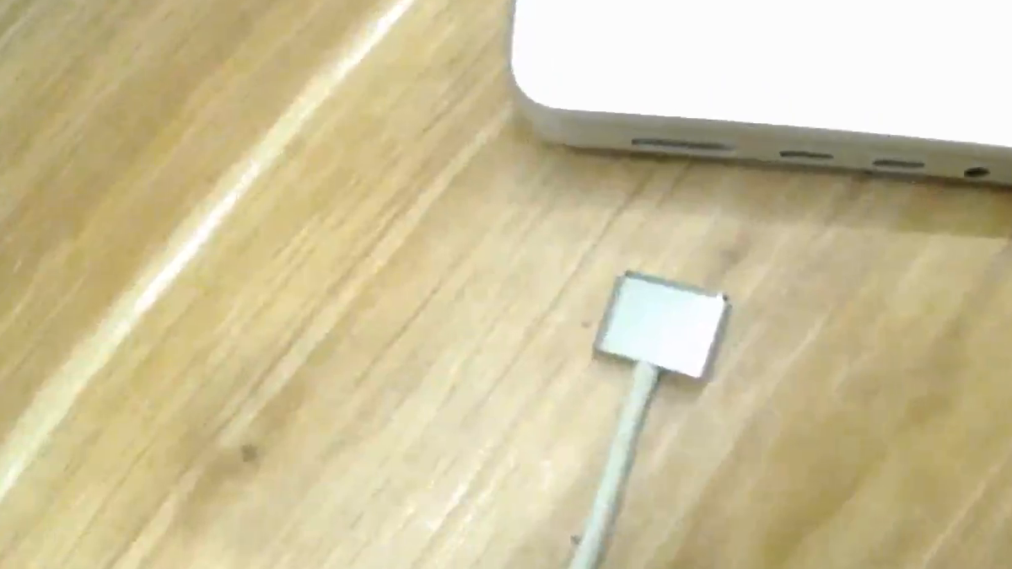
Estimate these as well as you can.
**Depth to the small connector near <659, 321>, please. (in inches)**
5 inches

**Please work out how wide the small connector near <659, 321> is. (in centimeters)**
2 centimeters

